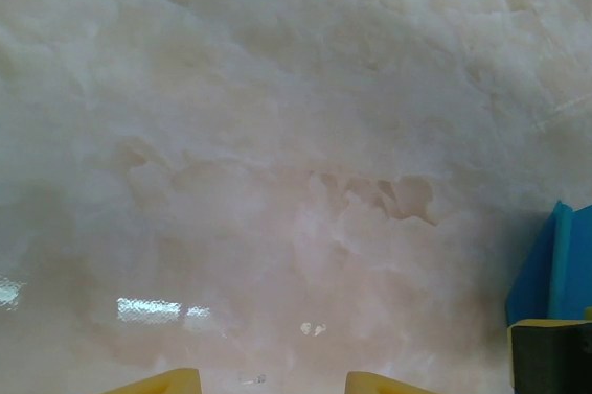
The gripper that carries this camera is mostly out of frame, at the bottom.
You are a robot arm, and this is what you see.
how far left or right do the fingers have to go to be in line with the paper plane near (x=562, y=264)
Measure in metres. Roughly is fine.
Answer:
right 0.17 metres
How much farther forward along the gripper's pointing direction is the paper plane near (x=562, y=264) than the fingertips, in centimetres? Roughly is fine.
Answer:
15 centimetres
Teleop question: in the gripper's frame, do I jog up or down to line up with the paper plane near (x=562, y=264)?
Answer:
down
